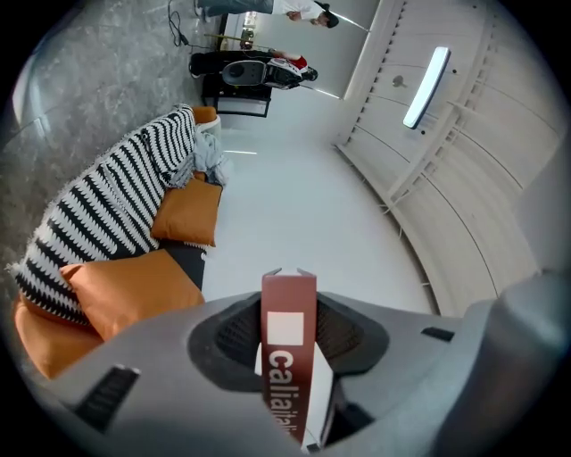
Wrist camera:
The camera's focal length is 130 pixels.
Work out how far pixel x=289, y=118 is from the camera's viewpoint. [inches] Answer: 85.4 inches
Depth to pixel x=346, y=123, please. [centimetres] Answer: 230.5 centimetres
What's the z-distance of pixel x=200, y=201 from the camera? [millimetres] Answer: 779 millimetres
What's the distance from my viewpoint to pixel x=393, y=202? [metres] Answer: 1.450 metres
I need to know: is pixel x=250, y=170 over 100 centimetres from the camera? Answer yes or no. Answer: yes
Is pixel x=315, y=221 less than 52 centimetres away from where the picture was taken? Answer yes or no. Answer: no
